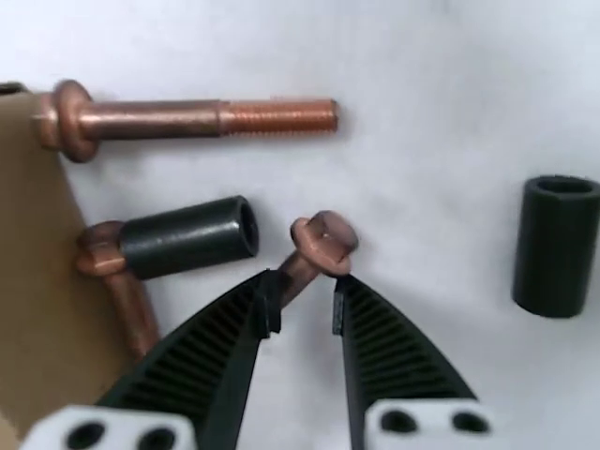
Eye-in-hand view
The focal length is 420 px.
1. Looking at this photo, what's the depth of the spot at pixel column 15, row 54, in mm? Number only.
120
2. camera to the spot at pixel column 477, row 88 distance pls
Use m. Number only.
0.113
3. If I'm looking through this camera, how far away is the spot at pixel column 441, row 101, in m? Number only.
0.115
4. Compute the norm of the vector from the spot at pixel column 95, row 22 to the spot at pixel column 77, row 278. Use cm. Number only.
7.5
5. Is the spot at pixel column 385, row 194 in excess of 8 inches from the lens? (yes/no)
No.
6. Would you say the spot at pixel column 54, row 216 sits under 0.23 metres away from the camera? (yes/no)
Yes.
